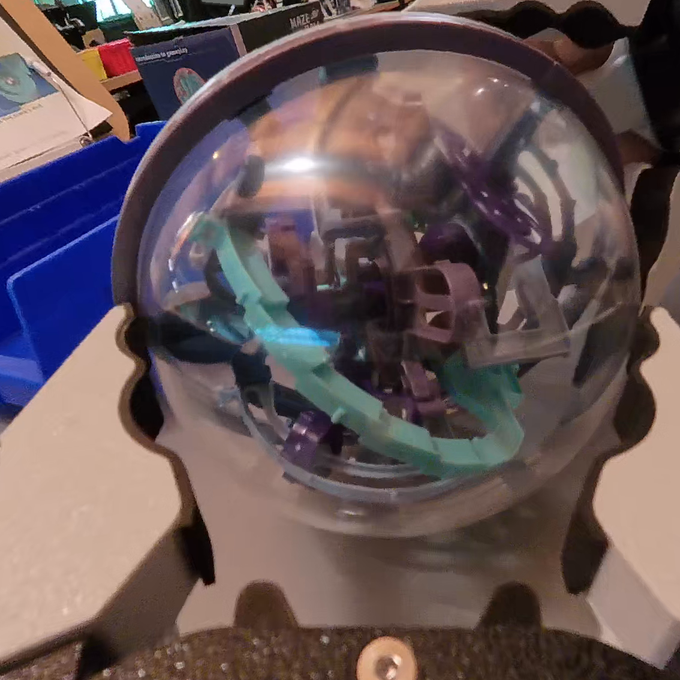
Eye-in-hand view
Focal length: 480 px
The surface at (171, 631) and the surface at (623, 143) are 23.0 centimetres apart.
Of the surface at (98, 66) and the surface at (314, 67), the one sitting further away is the surface at (98, 66).
The surface at (219, 130) is at a depth of 11.6 centimetres.
The estimated distance from the surface at (275, 240) to the surface at (314, 67) is 4.0 centimetres.
Depth-wise, the surface at (275, 240) exceeds the surface at (171, 631) by 4.1 centimetres.
As the crow flies, the surface at (219, 130) to the surface at (98, 66) is 226.4 centimetres.
The camera is separated from the surface at (623, 143) by 19.5 centimetres.
The z-distance from the camera to the surface at (206, 288) is 12.2 centimetres.
